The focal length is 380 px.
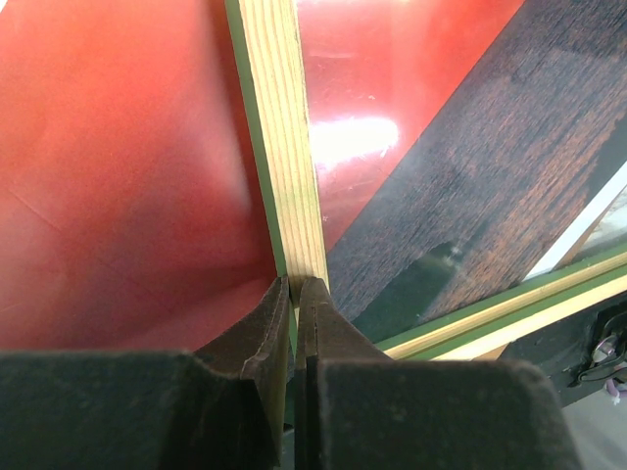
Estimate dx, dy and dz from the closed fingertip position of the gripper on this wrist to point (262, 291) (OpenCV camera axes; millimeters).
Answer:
(-17, 4, 16)

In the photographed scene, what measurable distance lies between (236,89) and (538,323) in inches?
8.56

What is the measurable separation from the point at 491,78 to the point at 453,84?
0.81 inches

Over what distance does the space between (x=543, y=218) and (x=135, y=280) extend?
0.217 meters

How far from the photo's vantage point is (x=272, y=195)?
0.128 m

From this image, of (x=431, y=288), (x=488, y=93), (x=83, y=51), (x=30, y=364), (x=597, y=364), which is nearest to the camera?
(x=30, y=364)

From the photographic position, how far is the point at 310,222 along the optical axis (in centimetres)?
13.6

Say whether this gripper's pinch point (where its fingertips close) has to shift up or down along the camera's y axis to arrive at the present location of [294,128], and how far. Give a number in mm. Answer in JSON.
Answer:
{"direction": "up", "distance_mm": 54}

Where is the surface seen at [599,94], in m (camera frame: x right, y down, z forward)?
(0.146, -0.075, 0.195)

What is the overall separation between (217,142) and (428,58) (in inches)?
3.48

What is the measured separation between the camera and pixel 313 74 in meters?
0.134

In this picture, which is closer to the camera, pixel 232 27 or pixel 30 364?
pixel 30 364

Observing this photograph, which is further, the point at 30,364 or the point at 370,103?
the point at 370,103

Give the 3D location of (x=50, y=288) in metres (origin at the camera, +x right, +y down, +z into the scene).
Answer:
(-0.091, 0.017, 0.130)

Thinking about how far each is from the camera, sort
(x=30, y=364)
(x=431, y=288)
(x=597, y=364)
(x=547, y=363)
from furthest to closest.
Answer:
(x=597, y=364) → (x=547, y=363) → (x=431, y=288) → (x=30, y=364)

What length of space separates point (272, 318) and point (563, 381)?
0.352 m

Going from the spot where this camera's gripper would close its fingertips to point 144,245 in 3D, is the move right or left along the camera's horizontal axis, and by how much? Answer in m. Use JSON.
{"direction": "left", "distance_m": 0.055}

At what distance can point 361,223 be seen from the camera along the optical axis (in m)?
0.171

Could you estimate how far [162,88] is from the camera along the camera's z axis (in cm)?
11.8

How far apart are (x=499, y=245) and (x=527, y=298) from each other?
0.152 ft

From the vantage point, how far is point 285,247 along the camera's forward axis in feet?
0.445

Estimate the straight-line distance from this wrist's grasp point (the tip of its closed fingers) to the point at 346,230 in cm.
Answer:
3.6

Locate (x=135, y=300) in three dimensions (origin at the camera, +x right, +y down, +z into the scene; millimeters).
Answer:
(-68, 23, 144)

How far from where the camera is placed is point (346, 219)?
16.7 centimetres

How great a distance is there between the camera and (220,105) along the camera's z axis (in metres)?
0.126

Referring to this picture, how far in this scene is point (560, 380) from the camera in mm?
337

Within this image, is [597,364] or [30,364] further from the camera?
[597,364]
